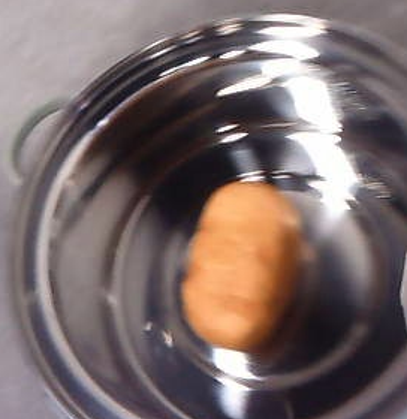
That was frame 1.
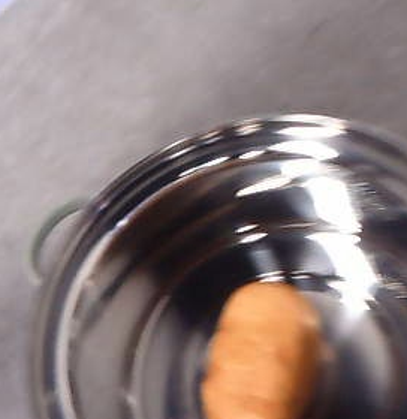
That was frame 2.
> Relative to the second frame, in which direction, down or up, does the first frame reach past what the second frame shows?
Down
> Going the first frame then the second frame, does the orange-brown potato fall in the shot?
Yes
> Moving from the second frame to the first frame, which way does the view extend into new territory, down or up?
Down
